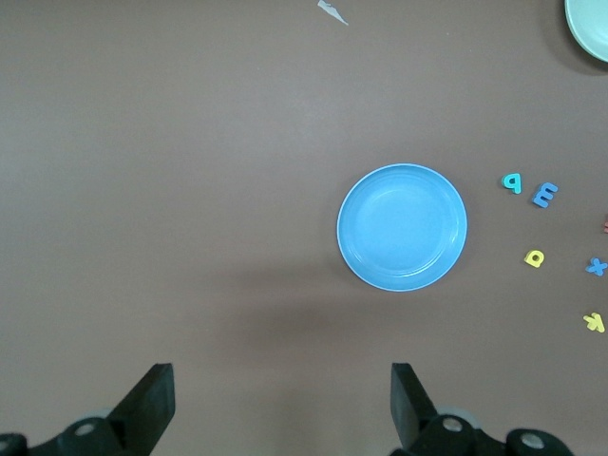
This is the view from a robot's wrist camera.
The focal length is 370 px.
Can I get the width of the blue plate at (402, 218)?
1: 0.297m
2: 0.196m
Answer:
2
